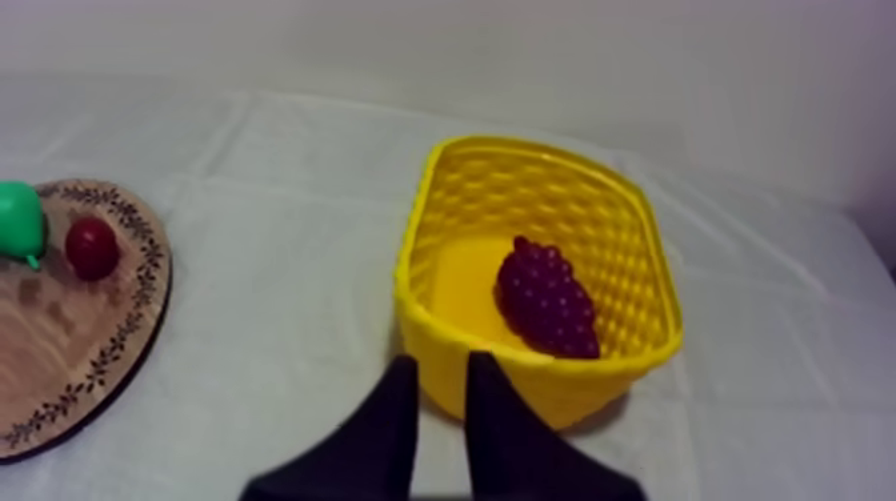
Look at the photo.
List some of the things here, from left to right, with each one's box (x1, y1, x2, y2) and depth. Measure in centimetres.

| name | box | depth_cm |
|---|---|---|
| brown decorated plate | [0, 180, 171, 462] | 30.5 |
| red toy fruit | [65, 217, 120, 281] | 33.9 |
| yellow plastic basket | [396, 137, 683, 429] | 43.7 |
| red toy fruit | [497, 236, 600, 358] | 38.5 |

